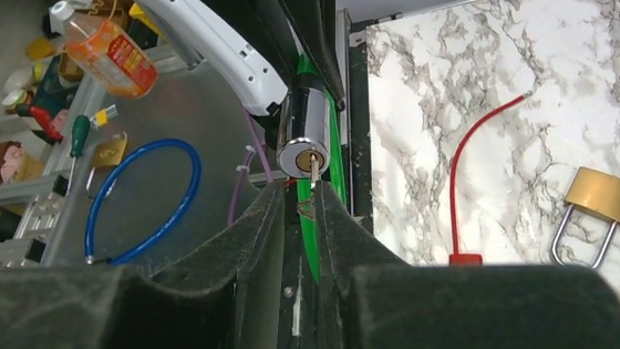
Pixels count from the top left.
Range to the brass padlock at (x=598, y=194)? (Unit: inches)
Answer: 17.4 in
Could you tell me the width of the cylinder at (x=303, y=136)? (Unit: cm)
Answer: 2.0 cm
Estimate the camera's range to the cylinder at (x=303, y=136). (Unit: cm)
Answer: 16.9 cm
